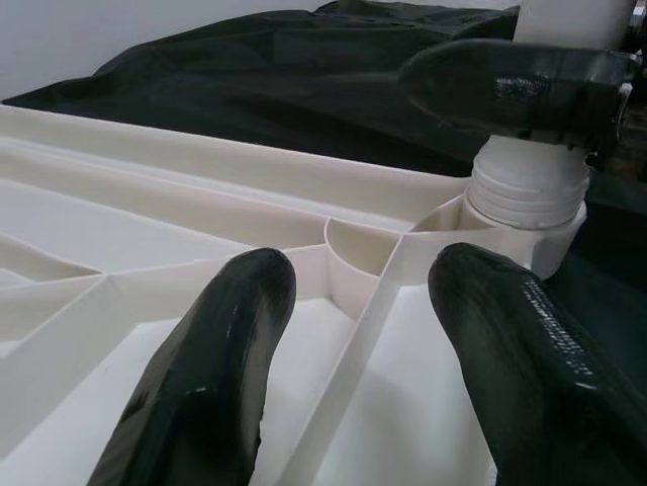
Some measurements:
Compare the surface at <257, 251> with the surface at <10, 239>: which one is closer to the camera?
Answer:
the surface at <257, 251>
What distance separates the surface at <98, 188> from the camera?
Answer:
0.251 metres
how far away is the surface at <236, 179> from the camera in this shot
Answer:
0.260 metres
Which is closer to the camera if you compare the surface at <38, 229> and the surface at <31, 459>?
Answer:
the surface at <31, 459>
please estimate depth for the surface at <185, 189>
Answer:
0.225 metres
Distance between the surface at <185, 189> and the surface at <38, 229> please
Answer:
0.090 metres
